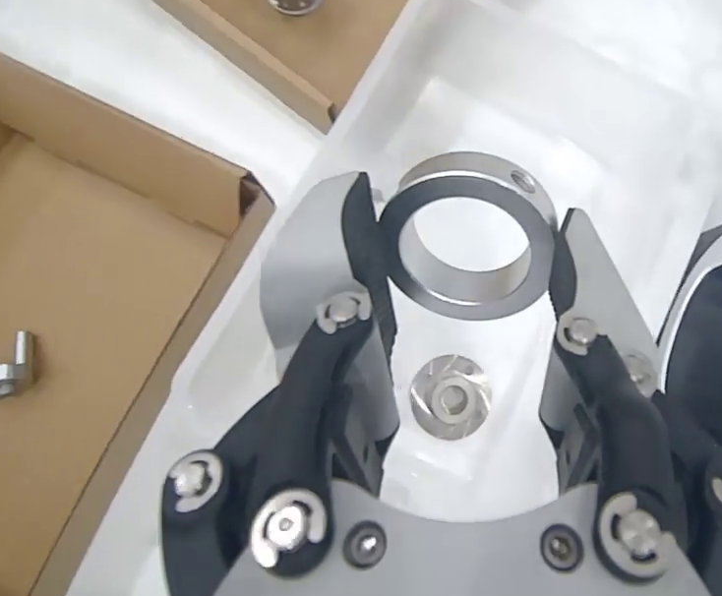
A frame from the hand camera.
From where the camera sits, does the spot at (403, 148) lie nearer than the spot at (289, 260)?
no
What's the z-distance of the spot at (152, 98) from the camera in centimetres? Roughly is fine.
37
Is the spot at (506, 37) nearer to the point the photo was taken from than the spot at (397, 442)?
yes
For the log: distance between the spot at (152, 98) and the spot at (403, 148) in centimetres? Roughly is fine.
20
